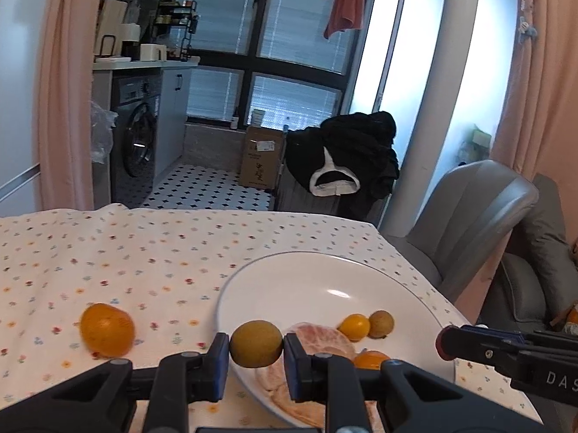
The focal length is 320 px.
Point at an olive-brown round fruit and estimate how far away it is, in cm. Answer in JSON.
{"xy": [256, 343], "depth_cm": 13.7}
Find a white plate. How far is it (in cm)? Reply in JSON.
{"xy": [305, 274], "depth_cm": 31.8}
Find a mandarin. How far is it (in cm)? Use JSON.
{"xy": [107, 333], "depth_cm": 21.1}
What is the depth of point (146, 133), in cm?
174.2
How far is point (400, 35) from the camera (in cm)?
135.3
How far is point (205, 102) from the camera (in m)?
2.519
